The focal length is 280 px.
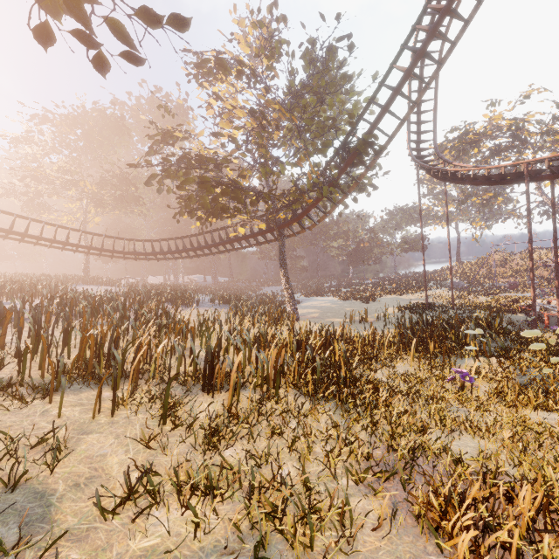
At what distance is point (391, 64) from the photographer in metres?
14.2

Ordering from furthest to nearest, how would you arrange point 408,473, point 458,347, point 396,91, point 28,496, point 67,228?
point 67,228 > point 396,91 > point 458,347 > point 408,473 > point 28,496

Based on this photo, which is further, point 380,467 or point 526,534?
point 380,467

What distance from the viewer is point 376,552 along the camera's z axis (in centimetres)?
277

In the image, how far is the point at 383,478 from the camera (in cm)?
376

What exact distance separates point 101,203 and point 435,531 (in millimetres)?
45430

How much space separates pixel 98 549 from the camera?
2.58 m

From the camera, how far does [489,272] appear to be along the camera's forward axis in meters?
48.8

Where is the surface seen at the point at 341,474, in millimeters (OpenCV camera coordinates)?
(866, 2745, 3930)

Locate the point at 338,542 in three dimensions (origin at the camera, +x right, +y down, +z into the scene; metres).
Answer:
(0.59, 2.65, 2.81)

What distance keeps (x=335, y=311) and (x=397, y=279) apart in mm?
34512

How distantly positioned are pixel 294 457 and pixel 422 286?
4045 cm

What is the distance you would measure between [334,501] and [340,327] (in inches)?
387

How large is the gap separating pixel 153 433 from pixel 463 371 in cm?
849

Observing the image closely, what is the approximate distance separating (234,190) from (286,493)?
50.5 ft

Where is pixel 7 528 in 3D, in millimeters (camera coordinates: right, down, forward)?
(-2629, 2410, 2701)

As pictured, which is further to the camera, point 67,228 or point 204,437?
point 67,228

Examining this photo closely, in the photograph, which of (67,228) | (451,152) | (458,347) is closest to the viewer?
(458,347)

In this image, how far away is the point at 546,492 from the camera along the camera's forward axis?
3846 millimetres

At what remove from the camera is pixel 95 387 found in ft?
20.2

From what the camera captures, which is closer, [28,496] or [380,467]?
[28,496]

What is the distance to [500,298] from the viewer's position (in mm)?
27031

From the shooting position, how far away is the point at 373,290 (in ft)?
126
